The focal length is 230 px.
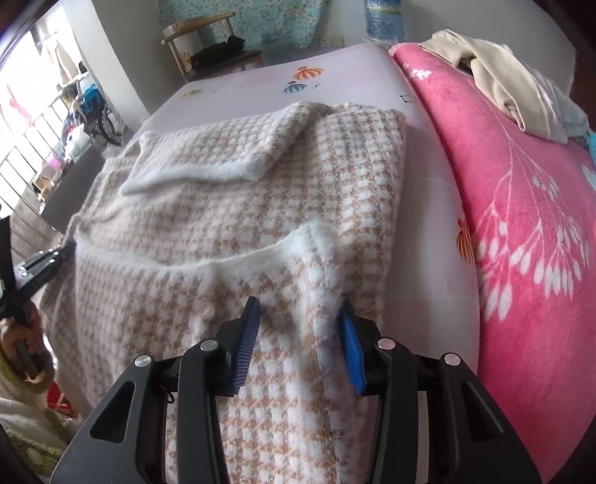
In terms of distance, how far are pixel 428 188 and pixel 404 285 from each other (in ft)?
0.29

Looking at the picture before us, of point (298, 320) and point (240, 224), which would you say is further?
point (240, 224)

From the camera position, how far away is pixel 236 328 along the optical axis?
0.09 metres

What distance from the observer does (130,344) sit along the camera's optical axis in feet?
0.39

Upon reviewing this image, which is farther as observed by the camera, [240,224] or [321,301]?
[240,224]

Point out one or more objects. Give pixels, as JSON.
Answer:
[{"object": "bright pink blanket", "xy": [522, 223]}]

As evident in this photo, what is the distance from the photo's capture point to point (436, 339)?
11.6cm

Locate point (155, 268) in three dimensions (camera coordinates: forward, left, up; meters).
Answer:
(0.141, 0.100, -0.017)

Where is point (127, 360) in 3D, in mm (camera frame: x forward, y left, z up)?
(113, 118, -81)

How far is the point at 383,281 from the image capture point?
131 millimetres

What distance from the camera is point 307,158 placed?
18.4 centimetres

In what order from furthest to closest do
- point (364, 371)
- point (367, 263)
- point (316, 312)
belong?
point (367, 263) > point (316, 312) > point (364, 371)

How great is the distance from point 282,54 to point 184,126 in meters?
1.43

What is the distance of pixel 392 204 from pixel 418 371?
0.11 metres

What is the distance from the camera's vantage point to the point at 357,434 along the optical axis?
0.09 m

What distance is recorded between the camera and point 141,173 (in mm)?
216

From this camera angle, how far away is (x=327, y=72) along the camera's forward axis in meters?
0.34

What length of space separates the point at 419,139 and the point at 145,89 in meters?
1.71
